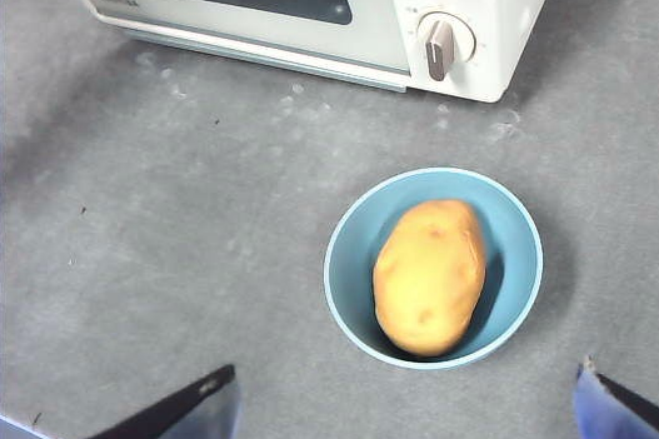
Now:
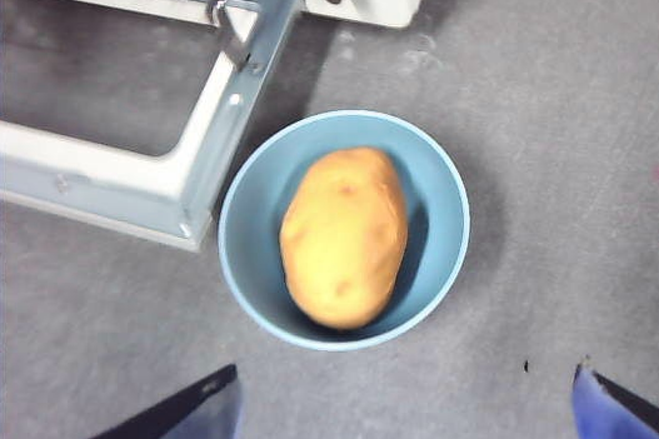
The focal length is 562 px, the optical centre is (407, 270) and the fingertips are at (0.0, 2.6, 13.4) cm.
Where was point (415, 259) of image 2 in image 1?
[490, 300]
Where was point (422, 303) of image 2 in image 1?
[492, 337]
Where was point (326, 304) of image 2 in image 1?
[409, 330]
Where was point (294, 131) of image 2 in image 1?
[393, 184]
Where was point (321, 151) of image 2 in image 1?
[415, 201]
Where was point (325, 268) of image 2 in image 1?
[411, 298]
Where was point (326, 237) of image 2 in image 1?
[414, 271]
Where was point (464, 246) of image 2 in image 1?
[535, 291]
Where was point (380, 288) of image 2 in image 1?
[458, 321]
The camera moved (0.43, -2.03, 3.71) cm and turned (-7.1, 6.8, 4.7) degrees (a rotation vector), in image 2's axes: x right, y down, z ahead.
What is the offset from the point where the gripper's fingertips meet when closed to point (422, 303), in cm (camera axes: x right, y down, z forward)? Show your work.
In image 1: (492, 337)
Lens distortion: small
Corrected for the turn = (492, 337) rotated by (7.1, -6.8, -4.7) degrees = (427, 262)
Disparity in y = 262 - 303 = -41 px
Pixels from centre = 262 - 270 = -8 px
Depth = (focal length · move down - pixels from centre · move ahead) / disparity = (562 · (-2.03) - (-8) · 3.71) / (-41) = (-1140.86 - (-29.68)) / (-41) = -1111.18 / (-41) = 27.1 cm
Right of the camera = (x - centre x) · depth / focal length = (422 - 407) · 27.1 / 562 = 0.7 cm
Down from the camera = (y - centre y) · depth / focal length = (303 - 270) · 27.1 / 562 = 1.6 cm
From the fingertips = (right, down, depth) - fingertips = (0.7, 1.6, 27.1) - (0.0, 2.6, 13.4) = (0.7, -1.0, 13.7) cm
Between the fingers? no
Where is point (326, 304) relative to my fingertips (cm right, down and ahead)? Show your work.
In image 1: (409, 330)
Lens distortion: small
Corrected for the turn = (409, 330) rotated by (7.1, -6.8, -4.7) degrees = (344, 263)
Disparity in y = 263 - 304 = -41 px
Pixels from centre = 263 - 270 = -7 px
Depth = (focal length · move down - pixels from centre · move ahead) / disparity = (562 · (-2.03) - (-7) · 3.71) / (-41) = (-1140.86 - (-25.97)) / (-41) = -1114.89 / (-41) = 27.2 cm
Right of the camera = (x - centre x) · depth / focal length = (326 - 407) · 27.2 / 562 = -3.9 cm
Down from the camera = (y - centre y) · depth / focal length = (304 - 270) · 27.2 / 562 = 1.6 cm
From the fingertips = (right, down, depth) - fingertips = (-3.9, 1.6, 27.2) - (0.0, 2.6, 13.4) = (-3.9, -1.0, 13.8) cm
Between the fingers? no
